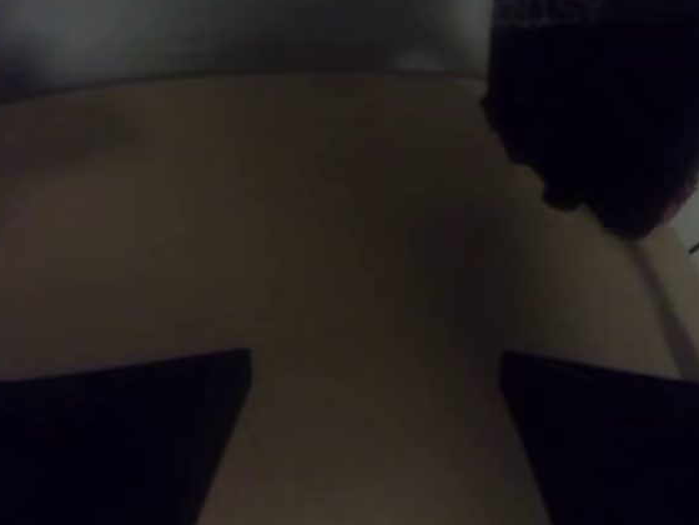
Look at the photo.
Q: I need to know which of the point at (464,59) and the point at (336,276) is farther from the camera. Answer in a sentence.
A: The point at (464,59) is the more distant one.
Q: Which of the point at (192,9) and the point at (15,319) is at the front, depth-wise? Tell me briefly.
A: Going with the point at (15,319).
Q: What distance separates the point at (104,131) from the point at (192,9)? Answer in a sentence.
A: I'd say 0.221 m.
Q: Can you tell how far the point at (104,131) is from the camera? Tell me briefly.
A: Around 0.348 m.
